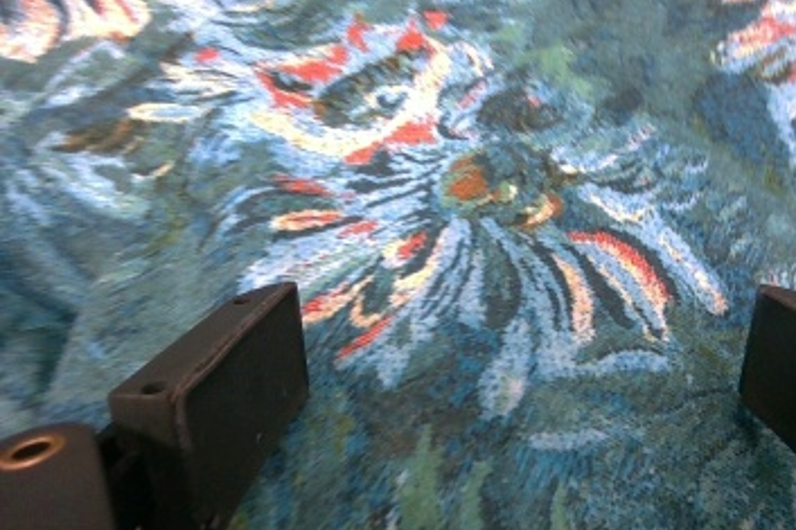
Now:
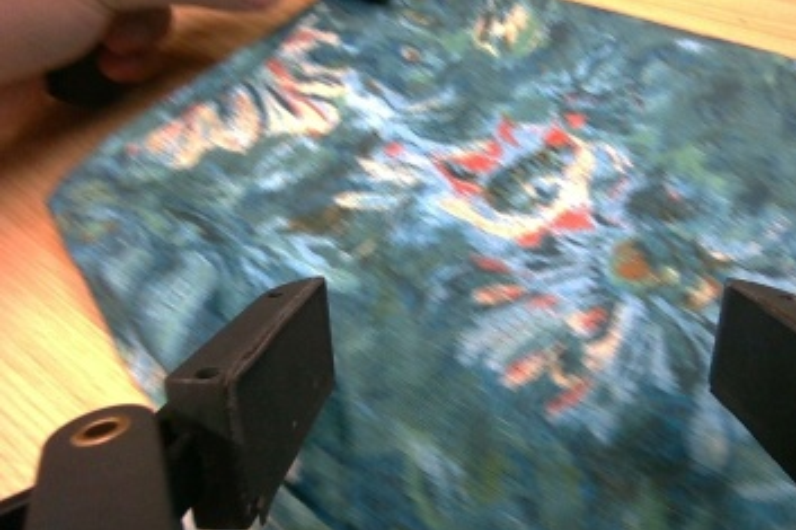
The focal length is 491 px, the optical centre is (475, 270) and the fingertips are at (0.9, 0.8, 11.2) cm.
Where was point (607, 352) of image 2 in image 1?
[415, 283]
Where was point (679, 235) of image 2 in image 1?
[530, 147]
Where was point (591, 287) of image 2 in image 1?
[417, 209]
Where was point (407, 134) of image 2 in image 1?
[226, 38]
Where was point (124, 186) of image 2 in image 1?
out of view
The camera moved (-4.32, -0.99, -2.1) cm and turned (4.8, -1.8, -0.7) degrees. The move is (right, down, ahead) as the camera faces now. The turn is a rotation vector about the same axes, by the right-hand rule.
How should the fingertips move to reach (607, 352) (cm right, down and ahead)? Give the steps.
Match in image 1: (415, 283)
Lens distortion: small
With the camera's turn undone = (415, 283) rotated by (-4.8, 1.8, 0.7) degrees = (430, 324)
Shift in x = 430 - 607 = -177 px
Pixels from centre = 430 - 475 = -45 px
Depth = (focal length · move right - pixels from centre · move ahead) / shift = (491 · (-4.32) - (-45) · (-2.1)) / (-177) = (-2121.12 - 94.5) / (-177) = -2215.62 / (-177) = 12.5 cm
Right of the camera = (x - centre x) · depth / focal length = (607 - 475) · 12.5 / 491 = 3.4 cm
Down from the camera = (y - centre y) · depth / focal length = (352 - 270) · 12.5 / 491 = 2.1 cm
Offset = (right, down, depth) - fingertips = (3.4, 2.1, 12.5) - (0.9, 0.8, 11.2) = (2.5, 1.3, 1.3) cm
Between the fingers? maybe
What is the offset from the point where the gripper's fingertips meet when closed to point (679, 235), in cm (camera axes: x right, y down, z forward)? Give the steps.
Match in image 1: (530, 147)
Lens distortion: small
With the camera's turn undone = (530, 147) rotated by (-4.8, 1.8, 0.7) degrees = (546, 190)
Shift in x = 546 - 679 = -133 px
Pixels from centre = 546 - 475 = 71 px
Depth = (focal length · move right - pixels from centre · move ahead) / shift = (491 · (-4.32) - 71 · (-2.1)) / (-133) = (-2121.12 - (-149.1)) / (-133) = -1972.02 / (-133) = 14.8 cm
Right of the camera = (x - centre x) · depth / focal length = (679 - 475) · 14.8 / 491 = 6.1 cm
Down from the camera = (y - centre y) · depth / focal length = (235 - 270) · 14.8 / 491 = -1.1 cm
Offset = (right, down, depth) - fingertips = (6.1, -1.1, 14.8) - (0.9, 0.8, 11.2) = (5.2, -1.9, 3.6) cm
Between the fingers? no
